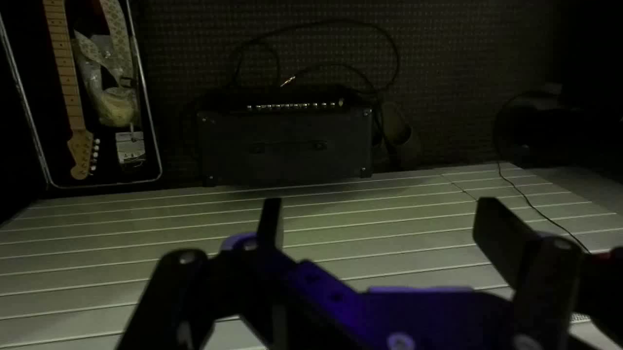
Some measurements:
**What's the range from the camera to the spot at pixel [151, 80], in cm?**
about 120.4 cm

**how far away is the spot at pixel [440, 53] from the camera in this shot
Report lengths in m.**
about 1.334 m

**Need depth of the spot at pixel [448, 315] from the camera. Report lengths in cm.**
about 8.9 cm

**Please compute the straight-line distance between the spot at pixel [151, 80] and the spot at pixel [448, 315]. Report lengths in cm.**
about 130.7 cm

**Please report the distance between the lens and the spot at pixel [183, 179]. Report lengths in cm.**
about 132.4 cm

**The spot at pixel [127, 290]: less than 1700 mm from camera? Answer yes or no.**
yes

